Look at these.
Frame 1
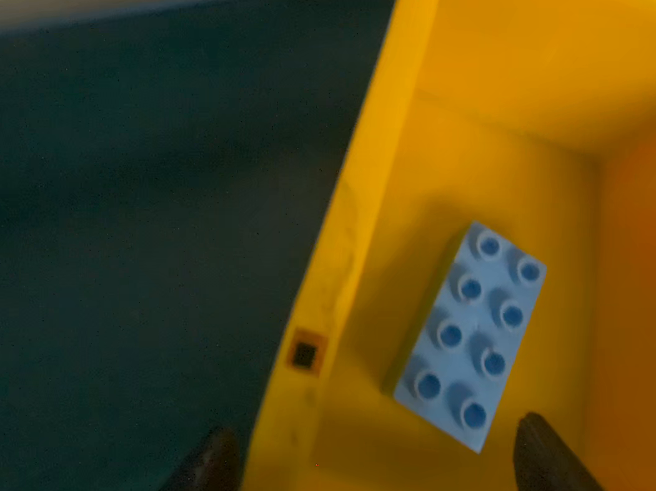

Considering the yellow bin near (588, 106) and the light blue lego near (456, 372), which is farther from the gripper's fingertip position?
yellow bin

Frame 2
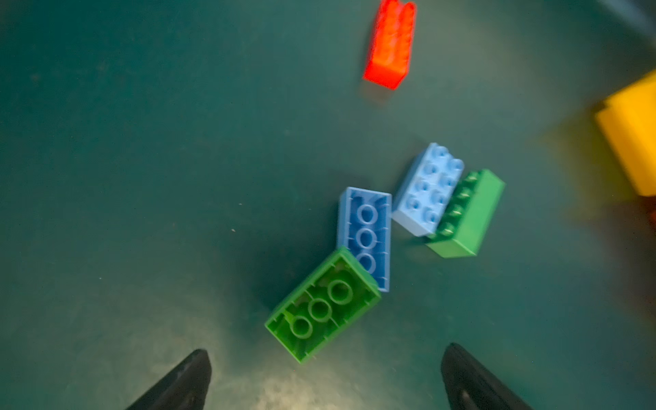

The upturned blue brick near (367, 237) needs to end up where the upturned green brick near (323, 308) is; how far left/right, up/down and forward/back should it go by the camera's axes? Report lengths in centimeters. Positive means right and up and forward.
[-3.1, -3.9, -2.2]

